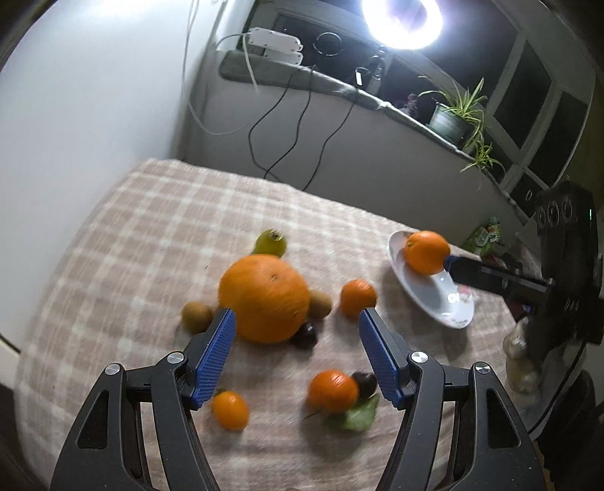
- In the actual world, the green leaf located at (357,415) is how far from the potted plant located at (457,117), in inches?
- 33.3 inches
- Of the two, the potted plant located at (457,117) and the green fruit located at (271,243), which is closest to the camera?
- the green fruit
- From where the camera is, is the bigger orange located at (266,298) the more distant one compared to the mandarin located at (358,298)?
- no
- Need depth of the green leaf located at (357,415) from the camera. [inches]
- 5.8 inches
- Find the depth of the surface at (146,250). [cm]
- 20.0 centimeters
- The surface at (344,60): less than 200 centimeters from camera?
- yes
